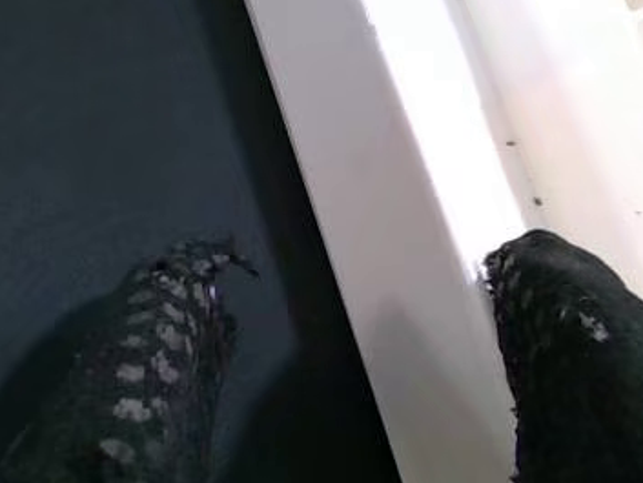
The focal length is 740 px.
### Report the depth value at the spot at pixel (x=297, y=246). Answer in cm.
About 14.3 centimeters

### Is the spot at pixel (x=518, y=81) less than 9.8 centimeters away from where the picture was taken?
No

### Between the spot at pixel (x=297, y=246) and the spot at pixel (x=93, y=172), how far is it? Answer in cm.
About 4.1 centimeters

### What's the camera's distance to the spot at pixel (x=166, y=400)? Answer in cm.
About 6.8 centimeters

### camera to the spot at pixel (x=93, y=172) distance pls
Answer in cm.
About 12.5 centimeters

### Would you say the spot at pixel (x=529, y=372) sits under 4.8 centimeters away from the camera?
No

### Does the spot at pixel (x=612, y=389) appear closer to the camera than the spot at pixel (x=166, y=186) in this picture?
Yes

